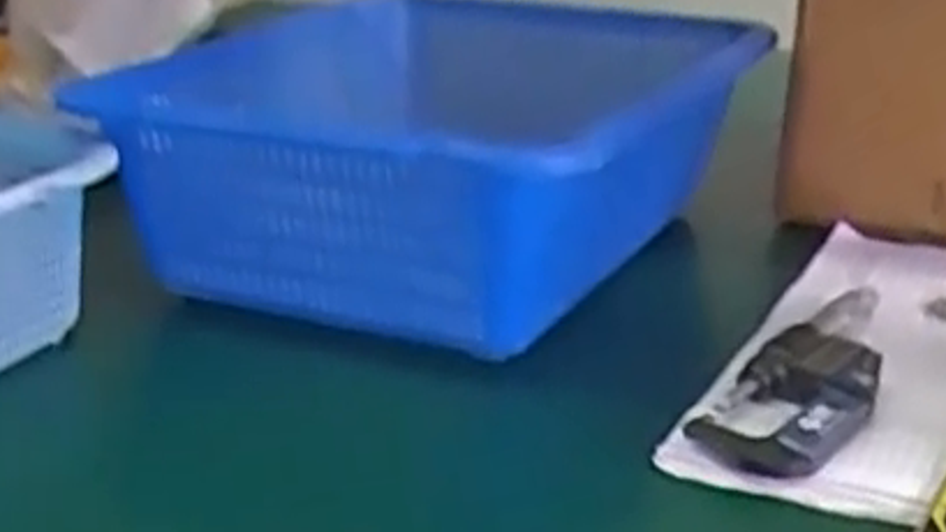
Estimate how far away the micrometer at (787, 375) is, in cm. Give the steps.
Edge pixels: (876, 291), (712, 457)
Actual size ≈ 10.1 cm
Apparent size = √((876 - 712)² + (457 - 291)²) = 233 px
Focal length ≈ 1390 px
Depth = focal length · actual size / apparent size = 1390 · 10.1 / 233 = 60.3 cm
